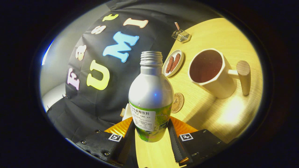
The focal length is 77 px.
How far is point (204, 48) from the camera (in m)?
0.242
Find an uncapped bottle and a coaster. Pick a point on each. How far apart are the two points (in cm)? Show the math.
Uncapped bottle: at (151, 93), depth ≈ 8.2 cm
Coaster: at (178, 102), depth ≈ 29.7 cm
Gap across the image ≈ 12.7 cm
Depth gap = 29.7 - 8.2 = 21.5 cm
Straight-line distance = √(gap across the image² + depth gap²) = √(12.7² + 21.5²) = 25.0 cm
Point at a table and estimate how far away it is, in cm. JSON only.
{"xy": [210, 112], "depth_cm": 15.2}
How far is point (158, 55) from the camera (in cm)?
8.4
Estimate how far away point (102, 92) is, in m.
0.686
